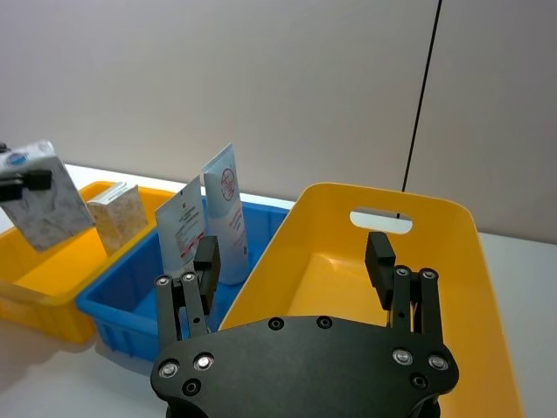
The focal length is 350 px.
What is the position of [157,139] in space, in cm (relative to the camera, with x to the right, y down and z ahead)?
(-24.5, -14.1, 69.6)

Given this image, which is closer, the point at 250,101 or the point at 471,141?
the point at 471,141

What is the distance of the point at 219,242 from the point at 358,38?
1.094 feet

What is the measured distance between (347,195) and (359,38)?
21.9cm

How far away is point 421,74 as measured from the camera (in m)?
0.480

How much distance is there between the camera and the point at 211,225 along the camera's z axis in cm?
39.8

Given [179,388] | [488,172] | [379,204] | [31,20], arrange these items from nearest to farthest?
[179,388], [379,204], [488,172], [31,20]

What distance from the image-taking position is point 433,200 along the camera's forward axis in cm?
39.6

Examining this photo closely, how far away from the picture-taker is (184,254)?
33.2cm

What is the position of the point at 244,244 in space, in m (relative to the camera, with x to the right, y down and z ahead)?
(-0.044, 0.045, 0.443)

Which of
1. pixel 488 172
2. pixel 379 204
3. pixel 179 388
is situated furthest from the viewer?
pixel 488 172

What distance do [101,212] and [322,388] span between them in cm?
42.4

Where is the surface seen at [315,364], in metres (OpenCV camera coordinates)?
(0.012, 0.049, 0.108)

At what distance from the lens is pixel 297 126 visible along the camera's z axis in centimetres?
58.8

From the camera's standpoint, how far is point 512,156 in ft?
1.618

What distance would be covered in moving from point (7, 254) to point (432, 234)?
545mm

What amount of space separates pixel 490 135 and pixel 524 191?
4.17 inches

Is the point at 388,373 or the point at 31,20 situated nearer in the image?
the point at 388,373

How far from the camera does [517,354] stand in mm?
384

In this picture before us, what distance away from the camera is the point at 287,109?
57.7 cm

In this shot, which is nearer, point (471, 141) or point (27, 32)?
point (471, 141)

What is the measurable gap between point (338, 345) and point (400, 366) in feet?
0.064

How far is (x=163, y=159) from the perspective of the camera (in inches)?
28.35
